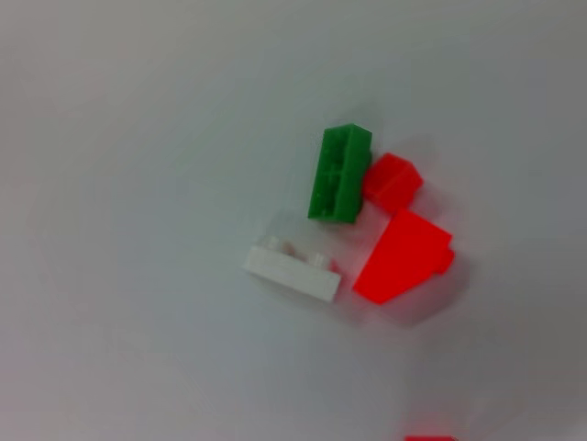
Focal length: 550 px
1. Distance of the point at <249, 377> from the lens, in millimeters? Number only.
190
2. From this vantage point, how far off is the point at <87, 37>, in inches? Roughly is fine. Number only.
8
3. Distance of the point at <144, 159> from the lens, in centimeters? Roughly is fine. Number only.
20
